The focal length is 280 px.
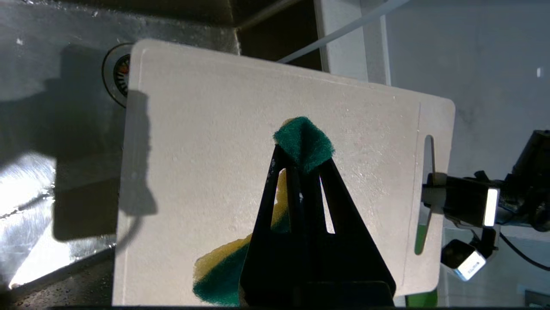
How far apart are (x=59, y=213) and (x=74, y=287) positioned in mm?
105

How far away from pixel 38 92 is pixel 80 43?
0.097 metres

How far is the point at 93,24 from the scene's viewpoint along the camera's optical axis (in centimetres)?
43.3

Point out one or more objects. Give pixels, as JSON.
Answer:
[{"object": "board", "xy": [206, 150]}, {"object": "sponge", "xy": [304, 142]}]

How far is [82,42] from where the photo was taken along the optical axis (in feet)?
1.392

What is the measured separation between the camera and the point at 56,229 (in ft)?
1.280

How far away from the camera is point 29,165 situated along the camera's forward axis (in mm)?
377

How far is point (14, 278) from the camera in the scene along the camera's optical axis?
35.3 cm

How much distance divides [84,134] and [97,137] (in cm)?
1.9

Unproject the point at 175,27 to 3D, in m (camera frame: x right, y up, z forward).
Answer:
(-0.191, 0.250, 0.532)

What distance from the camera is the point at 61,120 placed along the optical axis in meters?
0.405

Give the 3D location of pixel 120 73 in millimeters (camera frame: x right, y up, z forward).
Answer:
(-259, 143, 464)

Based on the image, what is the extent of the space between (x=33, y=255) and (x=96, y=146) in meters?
0.167

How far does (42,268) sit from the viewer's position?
372 millimetres

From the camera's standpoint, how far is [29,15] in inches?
14.86
